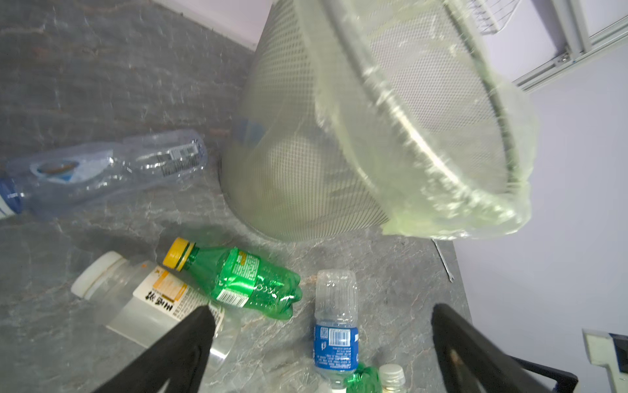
Length of the green bottle near 234,276? 156 mm
Looking at this photo, what's the depth of the green bottle near 234,276? 245 mm
